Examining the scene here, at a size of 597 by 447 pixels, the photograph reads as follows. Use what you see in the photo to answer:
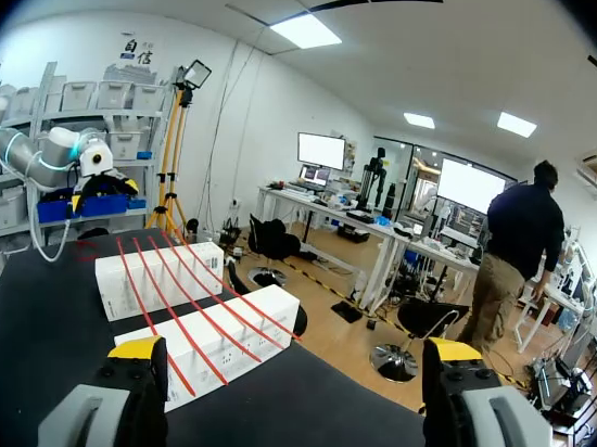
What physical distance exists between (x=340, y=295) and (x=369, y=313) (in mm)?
347

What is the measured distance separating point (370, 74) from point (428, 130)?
245.0 cm

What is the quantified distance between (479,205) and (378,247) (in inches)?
93.34

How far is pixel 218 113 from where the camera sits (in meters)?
2.412

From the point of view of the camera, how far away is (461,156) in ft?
14.095

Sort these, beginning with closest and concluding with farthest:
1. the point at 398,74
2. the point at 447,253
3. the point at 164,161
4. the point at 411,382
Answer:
the point at 411,382 → the point at 447,253 → the point at 164,161 → the point at 398,74

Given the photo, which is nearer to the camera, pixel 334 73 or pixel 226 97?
pixel 226 97

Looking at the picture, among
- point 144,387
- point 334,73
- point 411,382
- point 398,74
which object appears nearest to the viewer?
point 144,387

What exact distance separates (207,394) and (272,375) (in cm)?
11.2

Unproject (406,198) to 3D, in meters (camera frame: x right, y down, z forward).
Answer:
(2.695, -0.678, 5.265)

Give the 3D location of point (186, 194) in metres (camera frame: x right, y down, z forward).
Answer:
(-1.306, -0.356, 2.436)

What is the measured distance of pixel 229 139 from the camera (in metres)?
2.668

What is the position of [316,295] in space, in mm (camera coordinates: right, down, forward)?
(163, 648, 1986)

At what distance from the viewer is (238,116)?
264.2 centimetres

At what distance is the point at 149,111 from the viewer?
135.8 centimetres

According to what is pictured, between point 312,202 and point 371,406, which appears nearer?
point 371,406

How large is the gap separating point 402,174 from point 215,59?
187.74 inches

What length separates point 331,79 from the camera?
3.233 m

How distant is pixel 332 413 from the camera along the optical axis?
0.815ft

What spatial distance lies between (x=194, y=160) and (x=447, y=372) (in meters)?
2.767

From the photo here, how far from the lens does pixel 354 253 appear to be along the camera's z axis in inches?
132.25

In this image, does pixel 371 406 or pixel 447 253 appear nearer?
pixel 371 406

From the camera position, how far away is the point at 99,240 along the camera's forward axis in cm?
57.0
